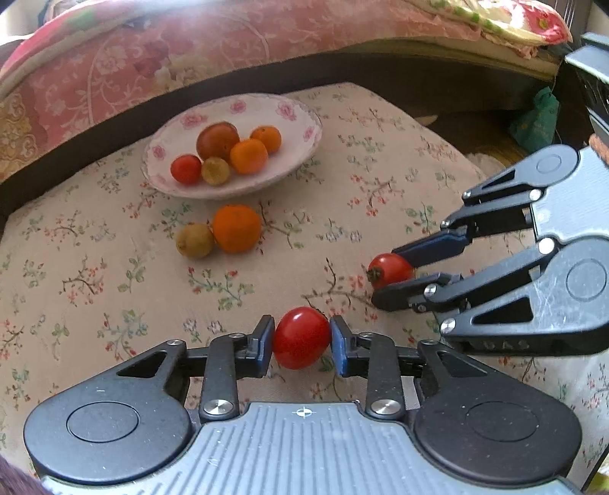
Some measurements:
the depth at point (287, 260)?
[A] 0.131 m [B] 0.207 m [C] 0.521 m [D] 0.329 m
B
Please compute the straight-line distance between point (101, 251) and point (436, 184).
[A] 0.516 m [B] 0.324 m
B
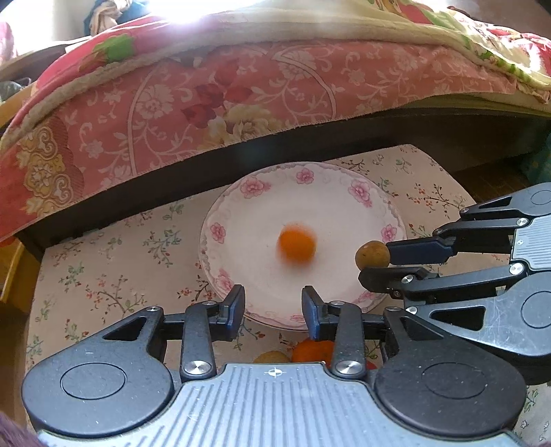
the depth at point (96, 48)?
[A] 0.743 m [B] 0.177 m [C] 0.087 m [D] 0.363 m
B
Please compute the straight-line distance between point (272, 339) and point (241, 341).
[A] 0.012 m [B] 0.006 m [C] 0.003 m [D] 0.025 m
D
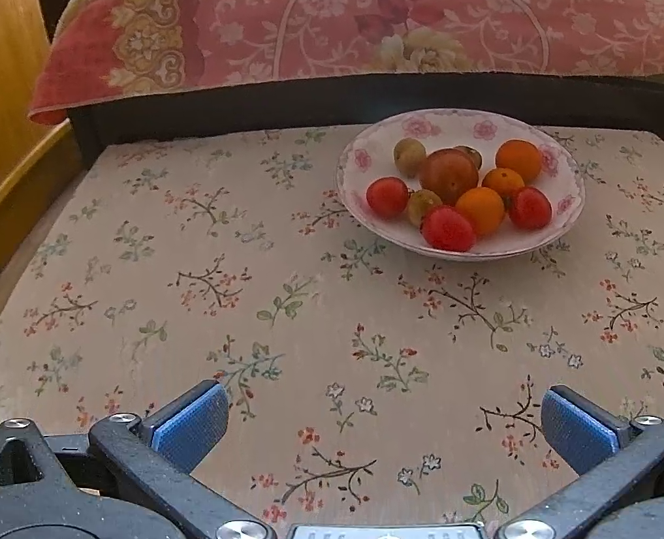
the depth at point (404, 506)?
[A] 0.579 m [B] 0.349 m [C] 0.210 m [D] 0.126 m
C
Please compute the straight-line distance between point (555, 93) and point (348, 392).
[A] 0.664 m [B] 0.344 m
B
